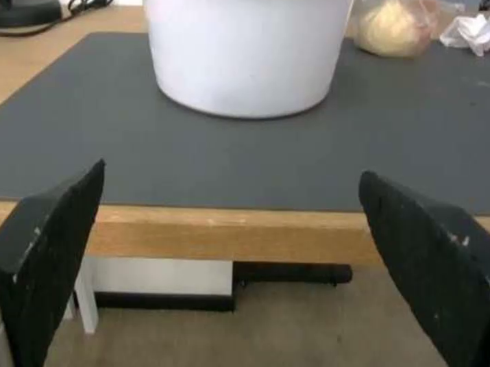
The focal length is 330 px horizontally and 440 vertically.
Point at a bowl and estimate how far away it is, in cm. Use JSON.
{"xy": [247, 38], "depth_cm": 25.6}
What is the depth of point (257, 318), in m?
1.146
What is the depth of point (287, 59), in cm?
26.8
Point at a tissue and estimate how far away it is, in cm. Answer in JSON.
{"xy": [482, 31], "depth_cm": 46.2}
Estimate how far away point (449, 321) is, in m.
0.084
